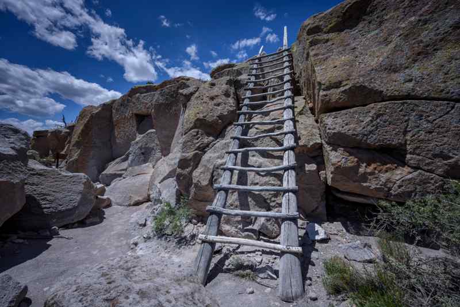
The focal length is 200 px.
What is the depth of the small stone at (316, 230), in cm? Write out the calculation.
Opposite edges: (306, 232), (326, 232)
Physical span ≈ 25.8 cm
Span in the image = 326 − 306 = 20 px
Distance from the camera = focal length × physical span / span in the image = 200 × 25.8 / 20 = 258.0 cm
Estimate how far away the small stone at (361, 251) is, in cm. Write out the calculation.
Opposite edges: (340, 249), (377, 256)
Physical span ≈ 40.5 cm
Span in the image = √((377 − 340)² + (256 − 249)²) = 38 px
Distance from the camera = focal length × physical span / span in the image = 200 × 40.5 / 38 = 213.2 cm
